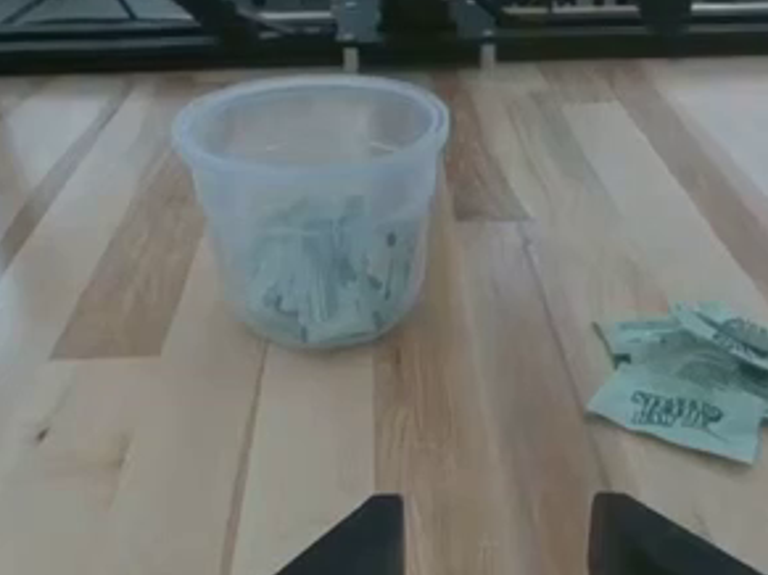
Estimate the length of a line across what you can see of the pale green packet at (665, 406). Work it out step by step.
Real span ≈ 5.8 cm
Endpoints: (599, 390), (758, 430)
Apparent span = √((758 - 599)² + (430 - 390)²) = 164 px
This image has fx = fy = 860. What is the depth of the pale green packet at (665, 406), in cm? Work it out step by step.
Depth = focal length · real span / apparent span = 860 · 5.8 / 164 = 30.4 cm
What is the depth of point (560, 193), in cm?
48.0
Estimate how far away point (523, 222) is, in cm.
45.0
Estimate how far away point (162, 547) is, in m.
0.267
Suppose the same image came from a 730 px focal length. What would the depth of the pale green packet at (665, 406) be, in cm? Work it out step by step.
Depth = focal length · real span / apparent span = 730 · 5.8 / 164 = 25.8 cm
